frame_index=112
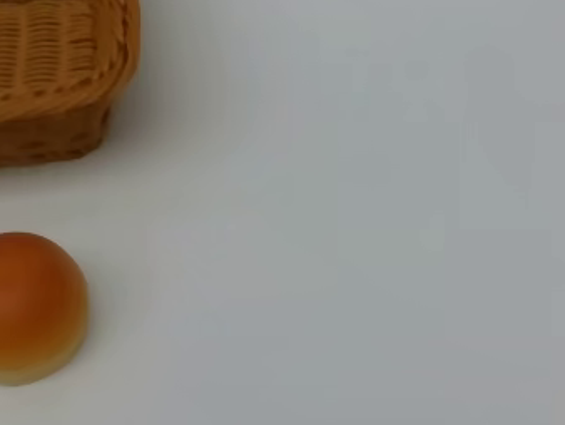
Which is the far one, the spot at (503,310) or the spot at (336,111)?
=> The spot at (336,111).
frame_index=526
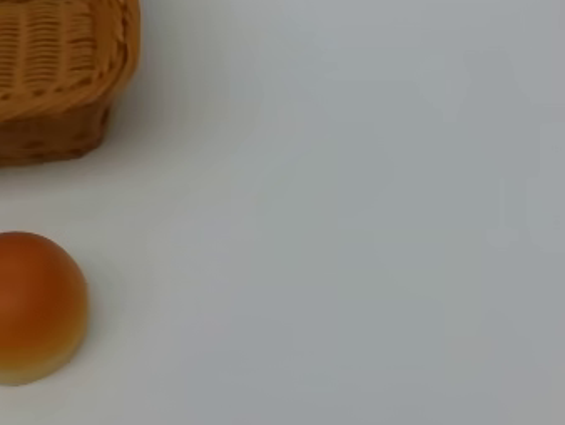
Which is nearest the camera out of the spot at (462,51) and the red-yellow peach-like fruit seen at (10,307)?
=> The red-yellow peach-like fruit seen at (10,307).
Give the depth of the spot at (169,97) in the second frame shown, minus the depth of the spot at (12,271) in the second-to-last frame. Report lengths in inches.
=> 5.7 inches.
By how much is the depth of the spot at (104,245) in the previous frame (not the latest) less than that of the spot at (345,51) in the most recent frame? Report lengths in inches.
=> 3.6 inches.
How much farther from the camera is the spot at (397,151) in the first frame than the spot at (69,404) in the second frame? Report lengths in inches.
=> 3.7 inches.
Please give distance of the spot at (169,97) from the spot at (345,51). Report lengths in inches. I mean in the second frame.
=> Approximately 4.2 inches.
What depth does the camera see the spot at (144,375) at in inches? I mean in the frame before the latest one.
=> Approximately 17.4 inches.
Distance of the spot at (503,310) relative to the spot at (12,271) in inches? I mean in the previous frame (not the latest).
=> Approximately 8.5 inches.
